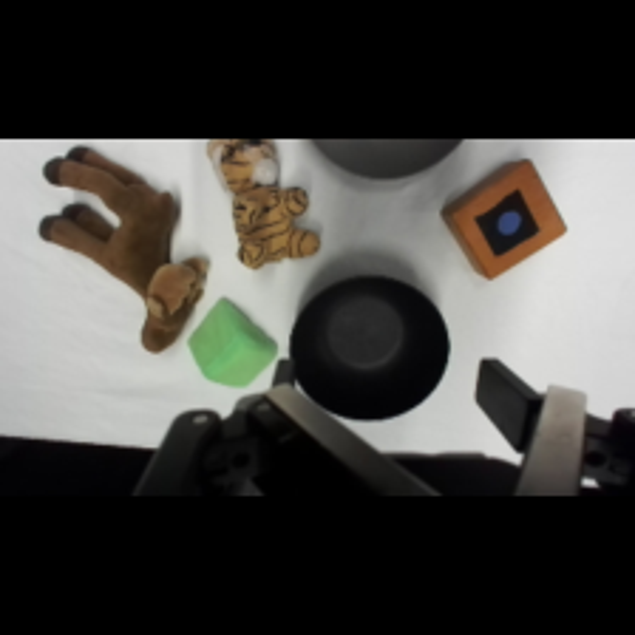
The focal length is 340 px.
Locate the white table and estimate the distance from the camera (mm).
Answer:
[86,369], 476 mm

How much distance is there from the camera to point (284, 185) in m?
0.389

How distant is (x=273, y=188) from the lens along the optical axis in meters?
0.366

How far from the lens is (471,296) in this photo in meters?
0.423

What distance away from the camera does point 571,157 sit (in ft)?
1.212

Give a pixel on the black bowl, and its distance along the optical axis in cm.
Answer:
[369, 344], 44.4 cm

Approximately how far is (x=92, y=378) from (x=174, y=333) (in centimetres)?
16.7

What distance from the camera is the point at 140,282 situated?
1.246 feet

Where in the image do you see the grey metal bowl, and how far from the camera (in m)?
[384,154], 0.364 m

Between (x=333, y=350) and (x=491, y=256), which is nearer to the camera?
(x=491, y=256)

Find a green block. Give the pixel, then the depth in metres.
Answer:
[231,344], 0.406 metres

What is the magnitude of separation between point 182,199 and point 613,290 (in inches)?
20.63

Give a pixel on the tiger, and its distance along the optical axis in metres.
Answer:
(265, 205), 0.346 metres

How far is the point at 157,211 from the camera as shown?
36.6 cm

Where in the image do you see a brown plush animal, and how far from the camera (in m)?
(120, 233), 0.365 m

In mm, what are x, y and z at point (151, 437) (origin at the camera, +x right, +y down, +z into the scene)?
(-249, 174, 510)

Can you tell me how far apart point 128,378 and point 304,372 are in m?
0.259

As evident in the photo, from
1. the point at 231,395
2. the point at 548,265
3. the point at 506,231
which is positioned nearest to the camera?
the point at 506,231

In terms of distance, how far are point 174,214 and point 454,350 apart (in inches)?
14.91

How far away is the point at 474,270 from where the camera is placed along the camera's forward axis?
0.410 meters

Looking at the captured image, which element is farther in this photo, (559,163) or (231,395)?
(231,395)

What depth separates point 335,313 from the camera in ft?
1.417

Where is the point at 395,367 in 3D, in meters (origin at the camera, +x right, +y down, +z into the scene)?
(0.099, 0.059, 0.444)
